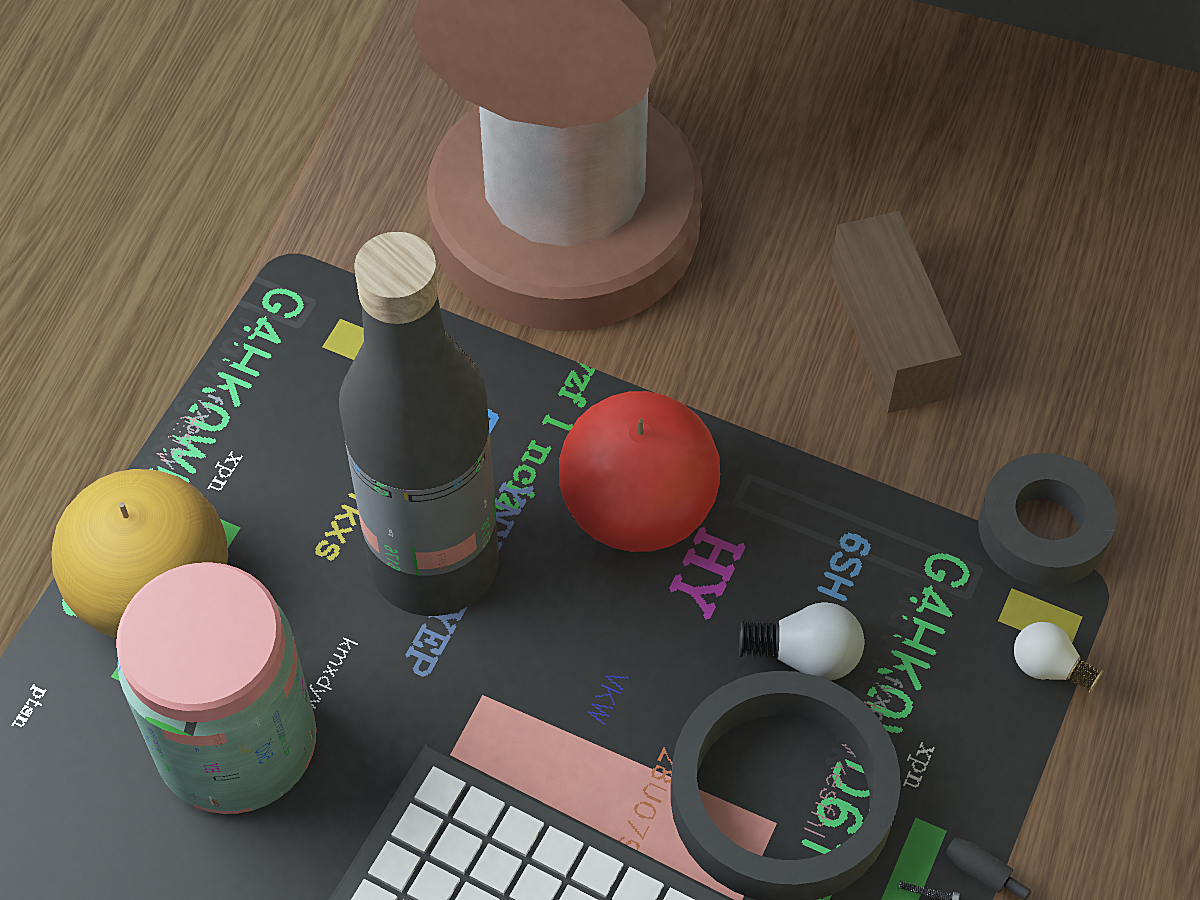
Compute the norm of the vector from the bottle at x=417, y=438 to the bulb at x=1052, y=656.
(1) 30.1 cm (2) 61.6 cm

1

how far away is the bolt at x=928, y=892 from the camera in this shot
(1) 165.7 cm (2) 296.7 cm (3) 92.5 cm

3

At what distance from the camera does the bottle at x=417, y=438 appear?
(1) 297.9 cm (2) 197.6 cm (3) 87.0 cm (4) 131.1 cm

3

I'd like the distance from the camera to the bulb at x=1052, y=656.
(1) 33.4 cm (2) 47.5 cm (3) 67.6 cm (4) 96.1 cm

4

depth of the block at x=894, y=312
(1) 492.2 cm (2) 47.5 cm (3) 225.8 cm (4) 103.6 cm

4

